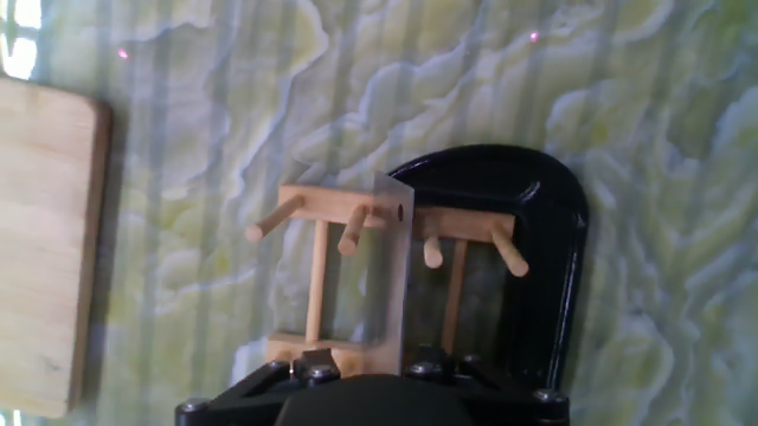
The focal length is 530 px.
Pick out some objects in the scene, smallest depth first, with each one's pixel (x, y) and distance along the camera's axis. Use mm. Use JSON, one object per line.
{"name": "wooden rack", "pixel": [357, 211], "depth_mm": 328}
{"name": "wooden cutting board", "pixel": [53, 146], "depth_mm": 350}

